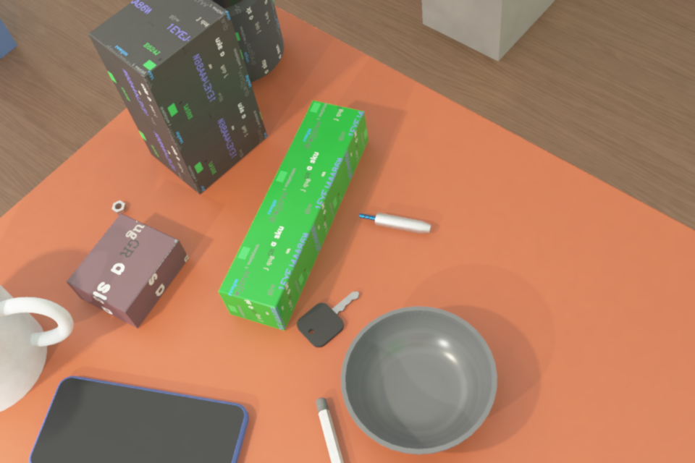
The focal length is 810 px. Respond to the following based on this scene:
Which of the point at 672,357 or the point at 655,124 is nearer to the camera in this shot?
the point at 672,357

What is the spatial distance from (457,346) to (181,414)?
19.3cm

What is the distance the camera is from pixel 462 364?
0.550 metres

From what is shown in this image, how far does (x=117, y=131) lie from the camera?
705mm

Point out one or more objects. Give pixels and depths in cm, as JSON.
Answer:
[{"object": "nut", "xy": [117, 205], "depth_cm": 66.0}, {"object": "key", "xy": [323, 321], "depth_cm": 58.4}]

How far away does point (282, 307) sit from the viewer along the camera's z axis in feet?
1.868

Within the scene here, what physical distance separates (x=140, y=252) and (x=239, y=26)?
19.9 centimetres

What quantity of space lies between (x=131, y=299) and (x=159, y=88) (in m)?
0.150

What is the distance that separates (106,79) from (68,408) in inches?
58.43

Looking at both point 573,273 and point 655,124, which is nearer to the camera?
point 573,273

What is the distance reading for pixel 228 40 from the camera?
1.902 ft

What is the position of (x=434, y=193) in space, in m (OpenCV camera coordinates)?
(0.068, -0.030, 0.634)

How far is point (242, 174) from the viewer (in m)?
0.665

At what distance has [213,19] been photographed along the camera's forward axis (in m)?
0.560

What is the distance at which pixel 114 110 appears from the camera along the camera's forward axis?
73.37 inches

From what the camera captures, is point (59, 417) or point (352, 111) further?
point (352, 111)

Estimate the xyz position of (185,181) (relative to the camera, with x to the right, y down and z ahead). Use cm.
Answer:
(-13.1, -4.1, 66.1)

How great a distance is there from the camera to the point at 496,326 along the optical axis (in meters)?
0.570
